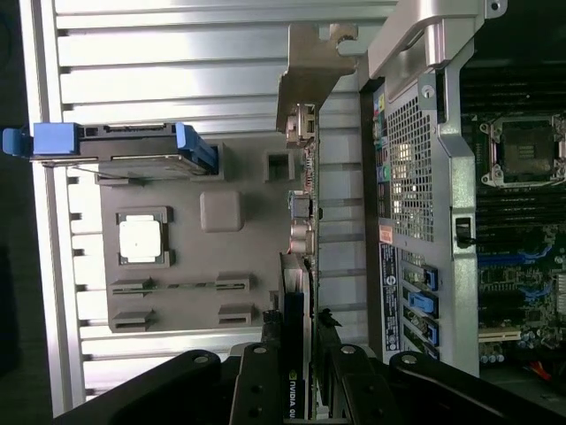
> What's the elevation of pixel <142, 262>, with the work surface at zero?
Roughly 0.024 m.
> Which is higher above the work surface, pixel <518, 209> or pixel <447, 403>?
Pixel <447, 403>.
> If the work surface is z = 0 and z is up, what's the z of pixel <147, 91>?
Roughly 0.000 m.
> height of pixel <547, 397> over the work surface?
Roughly 0.070 m.
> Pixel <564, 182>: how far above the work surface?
Roughly 0.018 m.
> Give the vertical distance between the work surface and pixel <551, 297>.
Roughly 0.016 m.
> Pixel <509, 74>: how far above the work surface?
Roughly 0.020 m.
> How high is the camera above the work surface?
Roughly 0.391 m.
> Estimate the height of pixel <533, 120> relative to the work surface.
Roughly 0.018 m.
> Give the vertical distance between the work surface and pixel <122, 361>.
Roughly 0.000 m.
